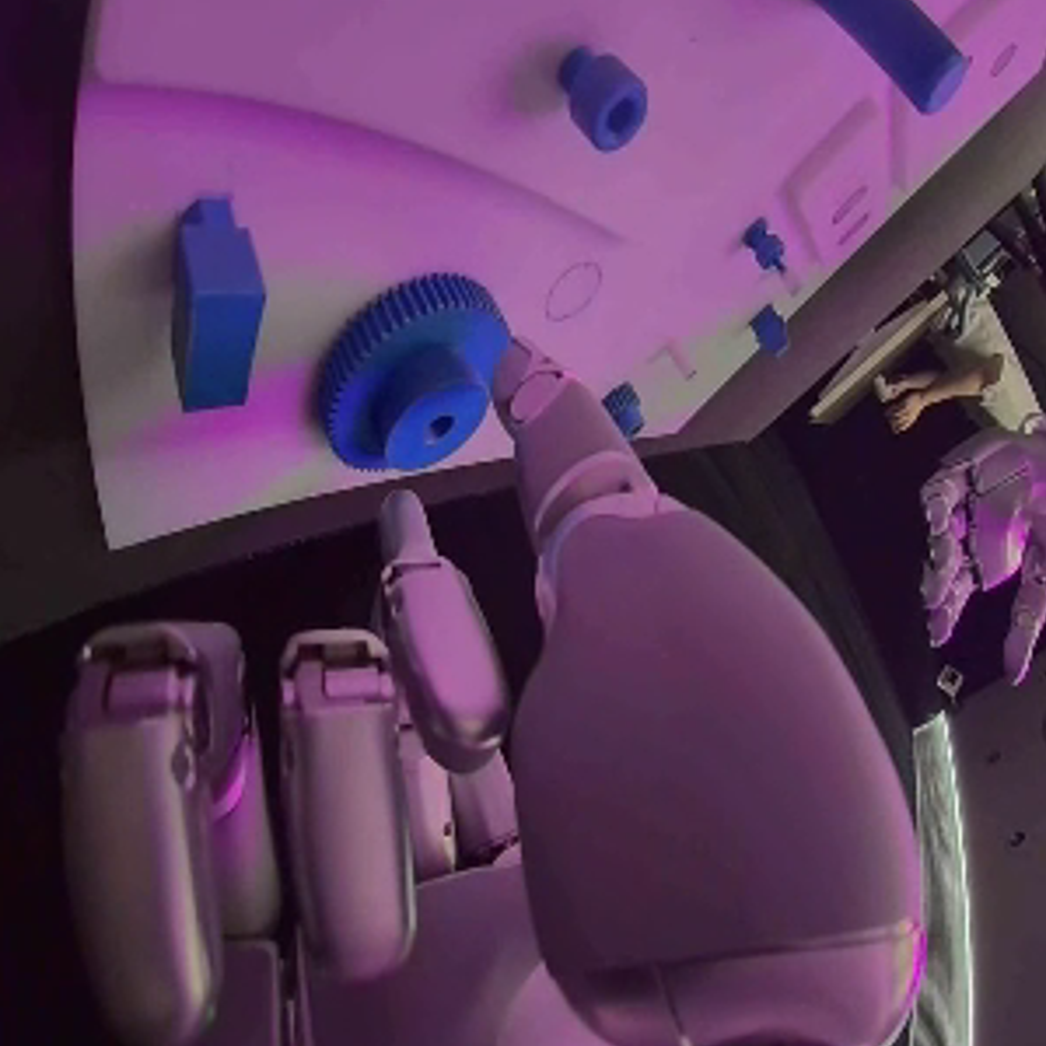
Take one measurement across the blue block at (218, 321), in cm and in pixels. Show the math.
Real size ~ 3.3 cm
Endpoints: (218, 197), (218, 407)
Size in pixels = 407 - 197 = 210 px
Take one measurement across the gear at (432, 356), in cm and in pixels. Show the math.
Real size ~ 5.8 cm
Endpoints: (335, 454), (491, 298)
Size in pixels = sqrt((491 - 335)**2 + (454 - 298)**2) = 221 px
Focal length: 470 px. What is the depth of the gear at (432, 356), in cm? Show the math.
Depth = focal length * real size / size in pixels = 470 * 5.8 / 221 = 12.3 cm
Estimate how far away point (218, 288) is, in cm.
6.1
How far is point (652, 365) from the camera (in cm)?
25.4
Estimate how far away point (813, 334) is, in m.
0.400
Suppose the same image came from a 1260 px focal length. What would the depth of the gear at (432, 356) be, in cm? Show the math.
Depth = focal length * real size / size in pixels = 1260 * 5.8 / 221 = 33.1 cm
